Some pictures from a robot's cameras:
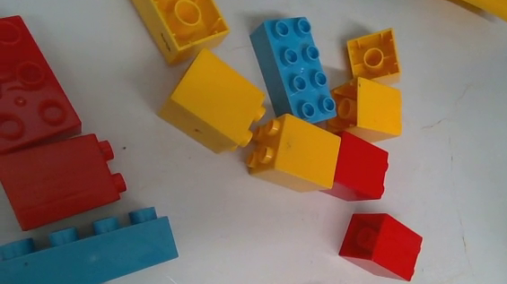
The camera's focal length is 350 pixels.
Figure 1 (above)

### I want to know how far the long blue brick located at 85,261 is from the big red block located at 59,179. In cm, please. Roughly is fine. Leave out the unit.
4

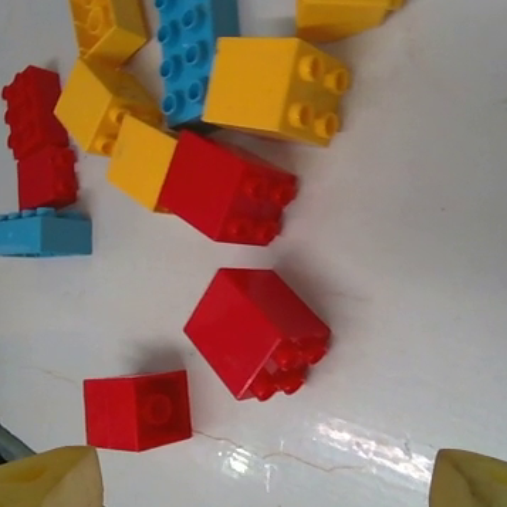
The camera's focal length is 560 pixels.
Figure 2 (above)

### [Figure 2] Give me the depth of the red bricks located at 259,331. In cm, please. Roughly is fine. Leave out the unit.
19

